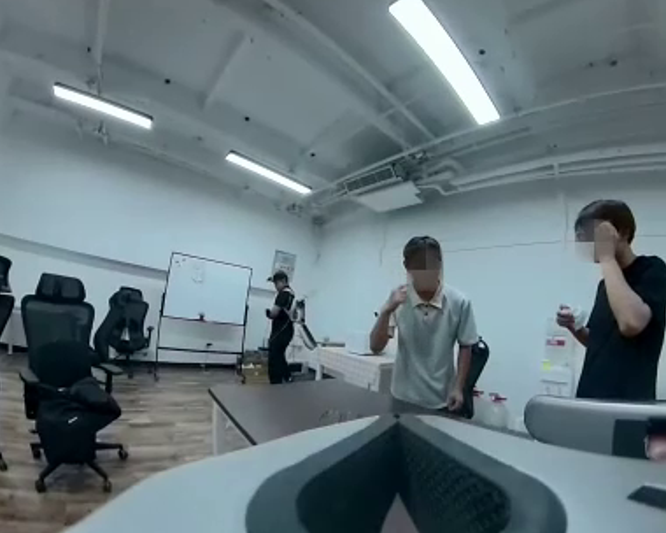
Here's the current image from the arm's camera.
Query: Of the two, the spot at pixel (151,351) and the spot at pixel (472,137), which one is farther back?
Result: From the camera's viewpoint, the farther of the spot at pixel (151,351) and the spot at pixel (472,137) is the spot at pixel (151,351).
Query: How far from the camera would you say the spot at pixel (403,83) is? A rough figure will do.
Result: The z-distance from the camera to the spot at pixel (403,83) is 2.4 metres.
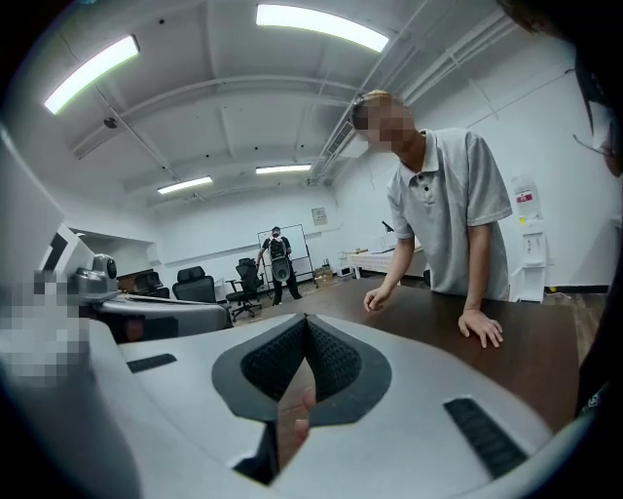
Query: Of the two, the spot at pixel (318,248) and the spot at pixel (384,159), which one is farther back?
Result: From the camera's viewpoint, the farther of the spot at pixel (318,248) and the spot at pixel (384,159) is the spot at pixel (318,248).
Query: How far from the camera would you say the spot at pixel (223,210) is? A rough figure will do.
Result: The z-distance from the camera to the spot at pixel (223,210) is 3.7 metres.
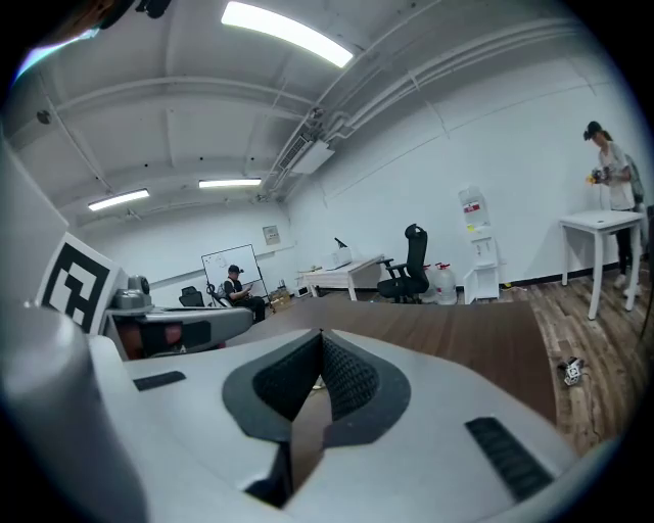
Query: Of the two, the spot at pixel (458,290) and the spot at pixel (229,203), which one is farther back?
Result: From the camera's viewpoint, the farther of the spot at pixel (458,290) and the spot at pixel (229,203) is the spot at pixel (229,203).
Query: How far from the camera would you say the spot at pixel (424,205) is? A rough figure will do.
Result: The z-distance from the camera to the spot at pixel (424,205) is 1.8 metres.
